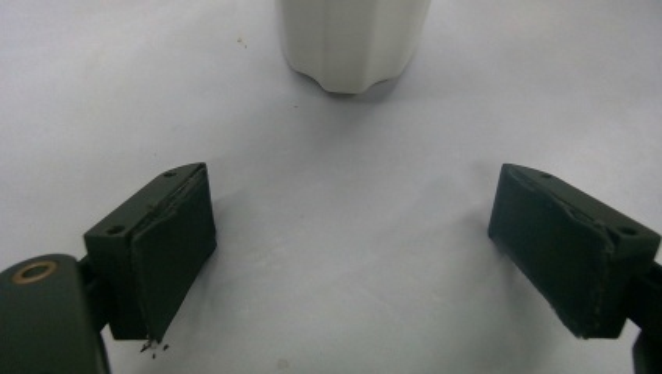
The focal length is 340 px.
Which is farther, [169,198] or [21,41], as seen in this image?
[21,41]

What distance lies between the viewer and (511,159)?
11.4 cm

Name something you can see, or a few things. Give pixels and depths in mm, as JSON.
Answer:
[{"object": "white bottle", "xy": [355, 39], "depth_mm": 100}]

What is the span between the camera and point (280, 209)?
0.346 ft

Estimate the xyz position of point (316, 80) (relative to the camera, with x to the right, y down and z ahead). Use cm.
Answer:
(-0.5, -3.8, 11.9)

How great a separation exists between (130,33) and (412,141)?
119 millimetres

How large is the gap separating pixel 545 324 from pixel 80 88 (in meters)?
0.171

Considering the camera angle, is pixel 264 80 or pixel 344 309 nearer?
pixel 344 309

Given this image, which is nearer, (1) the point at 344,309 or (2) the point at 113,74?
(1) the point at 344,309

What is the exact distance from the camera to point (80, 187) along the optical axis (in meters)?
0.107

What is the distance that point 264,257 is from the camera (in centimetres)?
9.9

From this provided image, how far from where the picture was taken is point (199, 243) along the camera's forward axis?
8.2 cm

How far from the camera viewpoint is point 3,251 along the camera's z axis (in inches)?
3.88

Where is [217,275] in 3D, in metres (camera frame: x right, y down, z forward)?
(-0.033, 0.025, 0.097)

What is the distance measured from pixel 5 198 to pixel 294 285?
0.311 feet

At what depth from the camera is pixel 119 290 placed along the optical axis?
62 millimetres

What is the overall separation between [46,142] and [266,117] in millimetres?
74

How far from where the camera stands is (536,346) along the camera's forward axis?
91 millimetres
